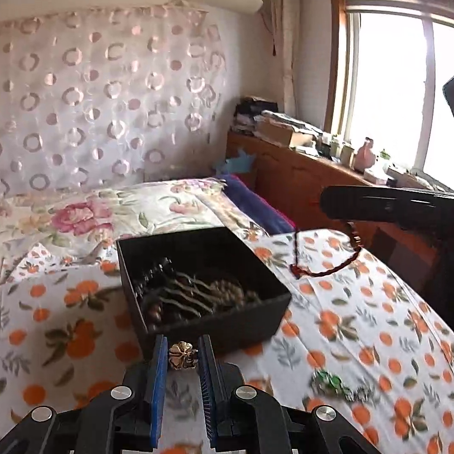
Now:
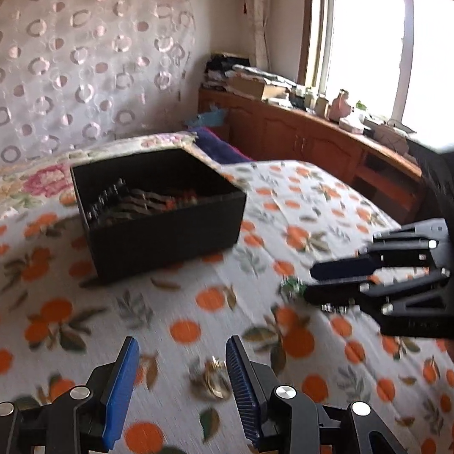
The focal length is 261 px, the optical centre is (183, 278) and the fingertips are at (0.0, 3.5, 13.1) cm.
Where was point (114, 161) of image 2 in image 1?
[159, 237]
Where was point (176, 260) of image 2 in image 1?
[219, 352]
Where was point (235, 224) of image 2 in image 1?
[277, 320]
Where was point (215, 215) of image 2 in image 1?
[261, 316]
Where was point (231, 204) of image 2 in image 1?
[277, 305]
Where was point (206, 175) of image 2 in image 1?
[251, 264]
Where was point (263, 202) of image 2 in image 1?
[299, 284]
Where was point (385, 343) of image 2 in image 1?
[397, 426]
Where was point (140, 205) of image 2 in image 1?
[186, 291]
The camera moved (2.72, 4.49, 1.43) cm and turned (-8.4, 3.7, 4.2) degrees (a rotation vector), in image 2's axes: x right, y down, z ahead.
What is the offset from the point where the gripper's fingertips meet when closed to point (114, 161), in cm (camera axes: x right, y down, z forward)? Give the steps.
Match in image 1: (159, 237)
Lens distortion: too large to triangulate
Estimated depth ≈ 25.1 cm
Right of the camera ≈ -7.4 cm
Down from the camera ≈ -12.4 cm
Offset = (right, down, depth) - fingertips = (-7.4, -12.4, 25.1) - (0.0, 3.5, 13.1) = (-7.4, -15.9, 12.0) cm
Is that point where the fingertips would close? no
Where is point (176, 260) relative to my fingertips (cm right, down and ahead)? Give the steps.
Match in image 1: (219, 352)
Lens distortion: small
With the camera's turn undone = (219, 352) rotated by (8.4, -3.7, -4.2) degrees = (205, 310)
Parallax in y = 310 - 260 = 50 px
Pixels from centre = 310 - 278 = 32 px
Depth = (focal length × move down - pixels from centre × move ahead) / parallax = (261 × 4.49 - 32 × 1.43) / 50 = (1171.89 - 45.76) / 50 = 1126.13 / 50 = 22.5 cm
Right of the camera = (x - centre x) × depth / focal length = (176 - 183) × 22.5 / 261 = -0.6 cm
Down from the camera = (y - centre y) × depth / focal length = (260 - 278) × 22.5 / 261 = -1.6 cm
Offset = (right, down, depth) - fingertips = (-0.6, -1.6, 22.5) - (0.0, 3.5, 13.1) = (-0.6, -5.1, 9.4) cm
Is that point where the fingertips would close? no
